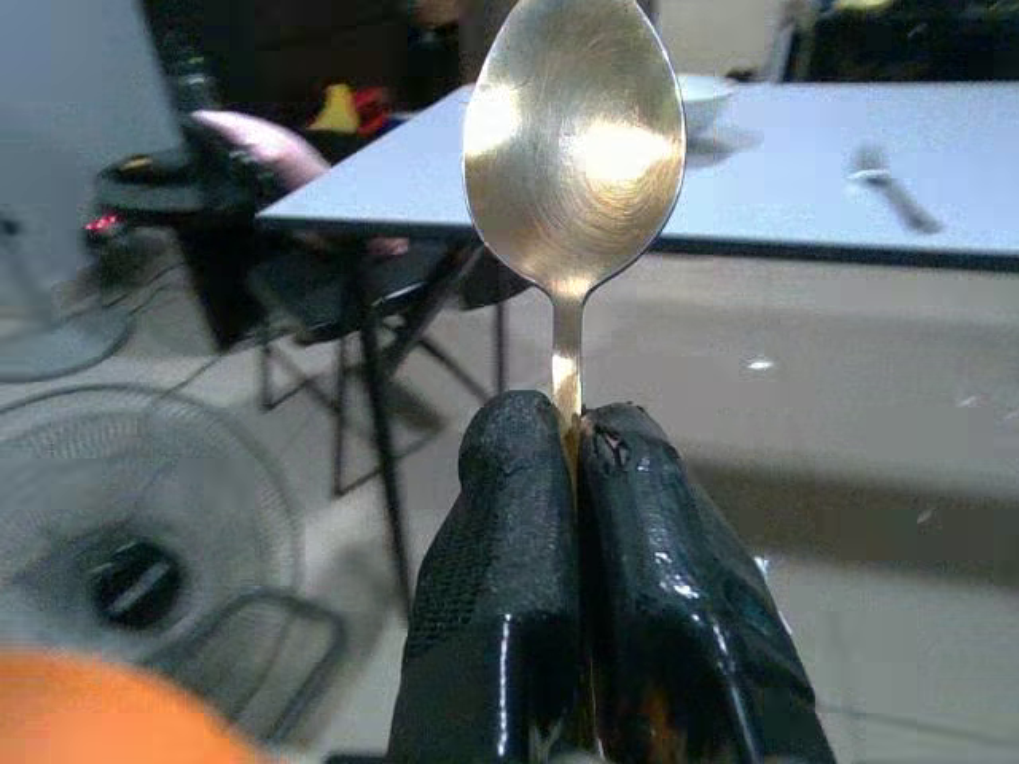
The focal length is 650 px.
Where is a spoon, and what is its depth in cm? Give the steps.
Location: (575, 144)
Edges: (473, 219), (667, 219)
Size in pixels = 667 - 473 = 194 px
True size ≈ 3.7 cm
Distance from the camera = focal length * true size / size in pixels = 650 * 3.7 / 194 = 12.4 cm
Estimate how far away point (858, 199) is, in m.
0.570
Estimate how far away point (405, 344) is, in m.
0.820
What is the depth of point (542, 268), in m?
0.124
